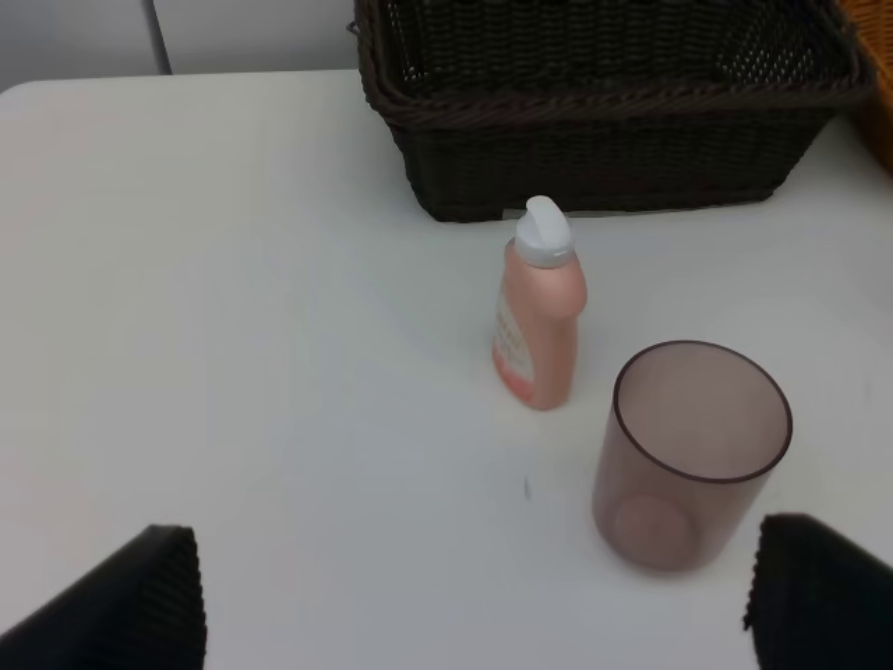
1. What distance is the translucent pink-purple cup from the camera at? Roughly is fine.
40 cm.
2. what is distance between the translucent pink-purple cup located at x=691, y=452 and the white cap located at x=544, y=237
Roughly is fine.
12 cm.
3. Would the white cap go between two walls 5 cm apart? (yes/no)
Yes.
